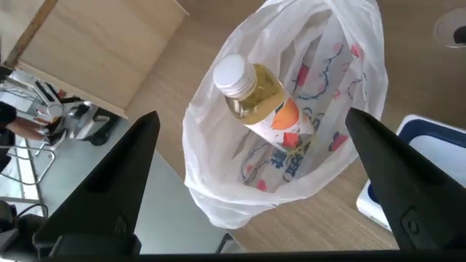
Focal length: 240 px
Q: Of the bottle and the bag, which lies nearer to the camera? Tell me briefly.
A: Looks like the bottle.
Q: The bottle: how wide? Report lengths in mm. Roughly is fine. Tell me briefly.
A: Maybe 58 mm.
